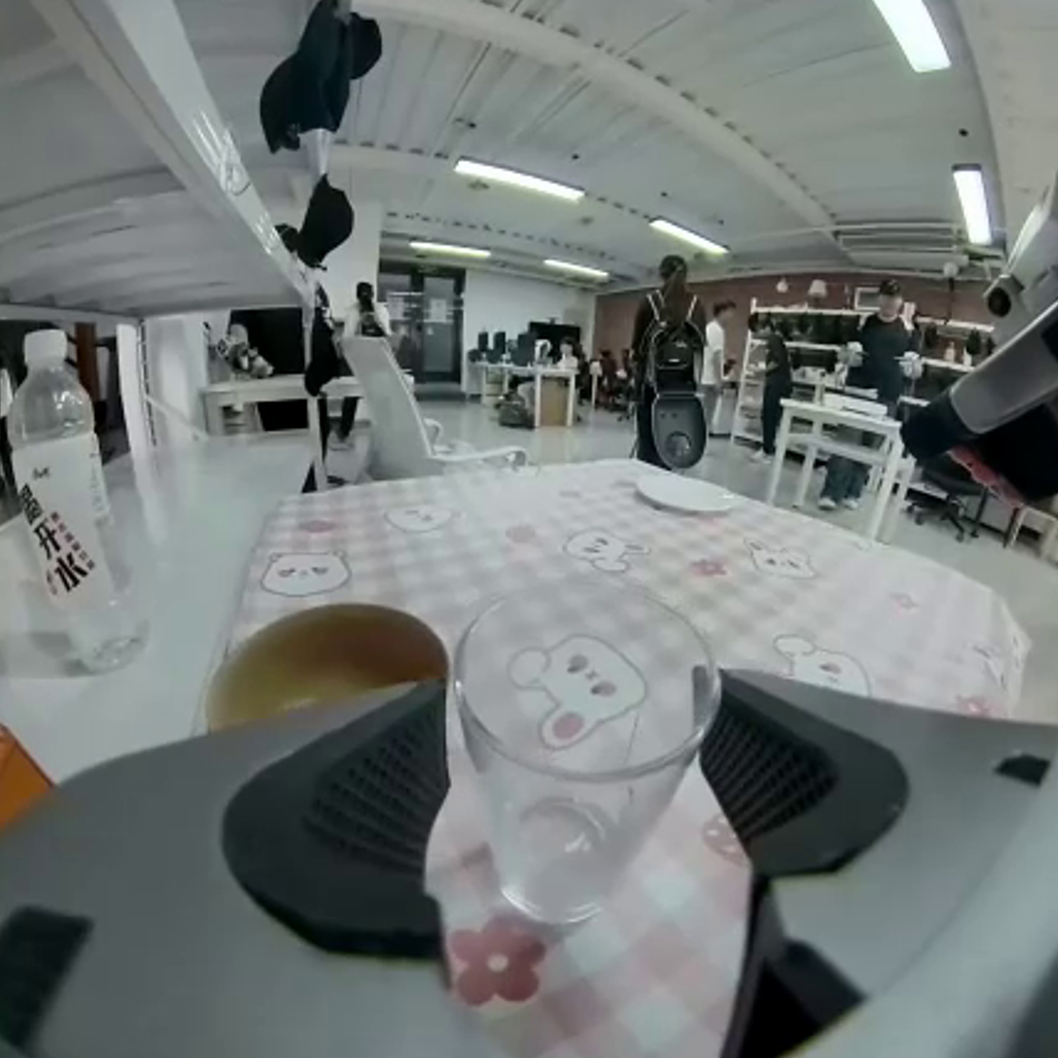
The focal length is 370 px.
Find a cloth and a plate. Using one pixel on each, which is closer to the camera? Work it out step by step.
Cloth: pixel (816, 588), depth ≈ 34.1 cm
Plate: pixel (667, 491), depth ≈ 59.1 cm
Compare the depths: 34.1 < 59.1
Closer to the camera: cloth
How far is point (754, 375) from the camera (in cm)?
442.2
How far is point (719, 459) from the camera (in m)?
3.868
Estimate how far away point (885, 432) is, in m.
1.614
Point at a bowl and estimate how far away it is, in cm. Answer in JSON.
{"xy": [343, 650], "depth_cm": 18.9}
